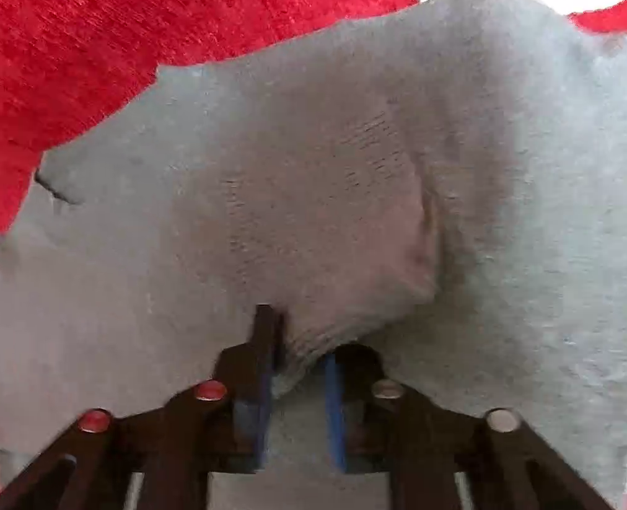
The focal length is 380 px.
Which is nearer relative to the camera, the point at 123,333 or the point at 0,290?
the point at 123,333

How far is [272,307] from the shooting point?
135 mm

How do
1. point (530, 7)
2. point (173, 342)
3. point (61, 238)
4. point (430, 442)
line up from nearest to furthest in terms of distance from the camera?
point (430, 442), point (530, 7), point (173, 342), point (61, 238)

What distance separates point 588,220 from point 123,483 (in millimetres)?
153

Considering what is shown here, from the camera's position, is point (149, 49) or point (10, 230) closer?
point (149, 49)

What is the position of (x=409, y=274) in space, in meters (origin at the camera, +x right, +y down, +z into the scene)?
(0.031, 0.007, 0.123)

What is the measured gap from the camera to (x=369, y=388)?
86mm

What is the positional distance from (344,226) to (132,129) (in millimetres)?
138

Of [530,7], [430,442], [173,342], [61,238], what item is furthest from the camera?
[61,238]

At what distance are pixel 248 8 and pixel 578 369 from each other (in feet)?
0.683

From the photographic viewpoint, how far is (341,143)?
0.460ft

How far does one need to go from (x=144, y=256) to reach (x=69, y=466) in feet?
0.408

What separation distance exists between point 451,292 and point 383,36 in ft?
0.345

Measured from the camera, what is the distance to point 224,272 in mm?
151

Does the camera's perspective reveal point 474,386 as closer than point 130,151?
Yes

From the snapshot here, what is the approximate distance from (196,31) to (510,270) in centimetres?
17.9

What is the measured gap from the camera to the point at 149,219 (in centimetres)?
17.2

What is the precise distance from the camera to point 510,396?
4.29 inches

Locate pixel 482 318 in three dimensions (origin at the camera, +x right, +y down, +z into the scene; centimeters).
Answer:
(5.5, 2.2, 11.7)

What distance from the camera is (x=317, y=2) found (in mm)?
163

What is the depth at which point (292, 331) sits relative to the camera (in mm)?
123

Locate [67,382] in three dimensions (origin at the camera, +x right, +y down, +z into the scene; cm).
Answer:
(-13.9, 7.6, 17.9)

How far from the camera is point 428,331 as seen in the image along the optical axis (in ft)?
0.402
